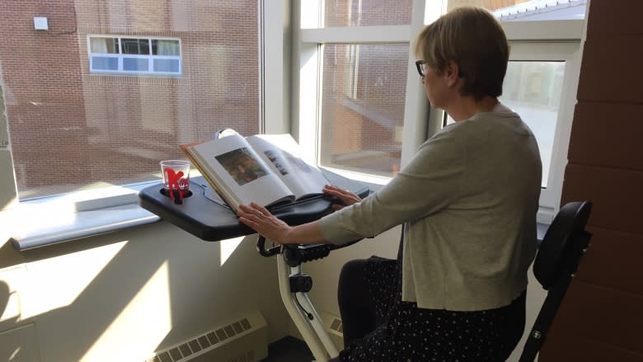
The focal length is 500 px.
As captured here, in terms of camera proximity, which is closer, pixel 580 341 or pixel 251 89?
pixel 580 341

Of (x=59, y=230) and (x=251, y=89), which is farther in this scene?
(x=251, y=89)

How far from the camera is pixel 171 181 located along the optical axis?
4.41ft

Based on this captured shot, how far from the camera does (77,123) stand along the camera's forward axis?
1.77 meters

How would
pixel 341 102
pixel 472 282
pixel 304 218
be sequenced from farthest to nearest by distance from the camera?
pixel 341 102 → pixel 304 218 → pixel 472 282

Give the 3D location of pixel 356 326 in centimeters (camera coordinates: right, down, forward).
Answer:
(10, 43, 149)

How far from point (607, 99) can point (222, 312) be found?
1669 mm

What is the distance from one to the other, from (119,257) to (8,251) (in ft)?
1.15

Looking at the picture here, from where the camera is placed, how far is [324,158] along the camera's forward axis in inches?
99.4

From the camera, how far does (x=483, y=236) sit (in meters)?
1.06

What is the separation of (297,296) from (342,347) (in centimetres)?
96

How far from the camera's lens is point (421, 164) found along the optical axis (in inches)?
40.8

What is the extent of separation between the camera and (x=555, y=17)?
5.61 feet

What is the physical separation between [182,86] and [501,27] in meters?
1.37

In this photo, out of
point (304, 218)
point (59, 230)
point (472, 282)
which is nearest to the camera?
point (472, 282)

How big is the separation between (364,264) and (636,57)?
0.94 meters

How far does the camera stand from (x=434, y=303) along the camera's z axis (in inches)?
42.7

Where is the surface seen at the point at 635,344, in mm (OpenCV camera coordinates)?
(952, 496, 1514)

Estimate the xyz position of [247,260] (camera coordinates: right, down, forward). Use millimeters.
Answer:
(-332, 359, 2240)

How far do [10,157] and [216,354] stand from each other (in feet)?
3.59

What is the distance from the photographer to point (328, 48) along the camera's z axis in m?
2.36

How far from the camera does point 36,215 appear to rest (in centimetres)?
169

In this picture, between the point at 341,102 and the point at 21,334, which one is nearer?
the point at 21,334
